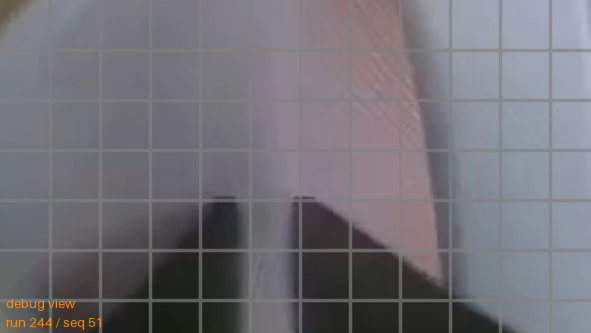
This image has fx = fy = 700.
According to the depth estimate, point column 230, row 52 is 10.5cm from the camera.
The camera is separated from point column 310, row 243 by 9.3cm.
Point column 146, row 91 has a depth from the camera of 10.3cm.
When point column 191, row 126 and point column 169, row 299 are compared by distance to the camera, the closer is point column 169, row 299.
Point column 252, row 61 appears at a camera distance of 10.6cm.
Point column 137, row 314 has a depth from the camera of 6.9cm.
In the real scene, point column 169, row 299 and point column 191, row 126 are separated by 3.9cm, point to point.
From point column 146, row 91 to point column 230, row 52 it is 1.4cm.
